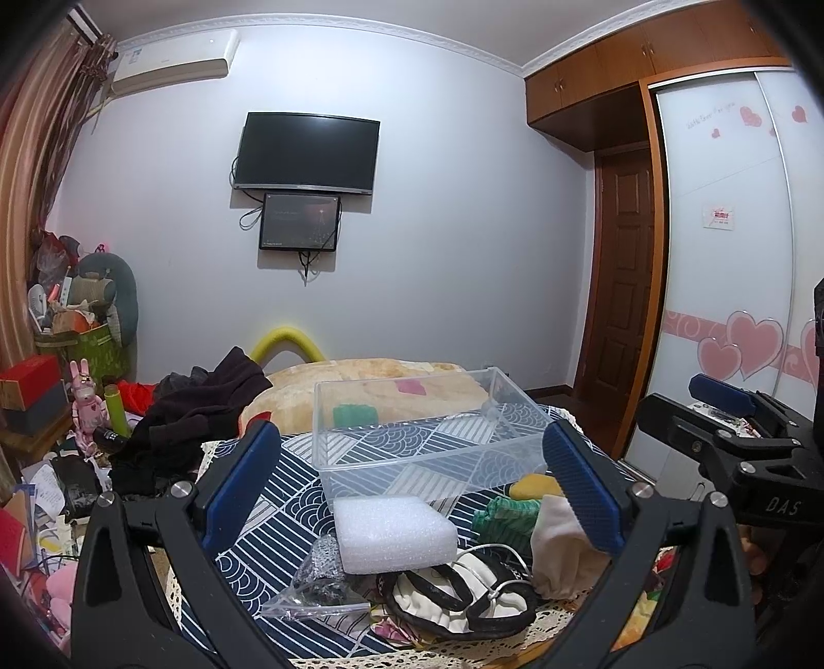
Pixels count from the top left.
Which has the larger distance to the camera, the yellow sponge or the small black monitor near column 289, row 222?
The small black monitor is farther.
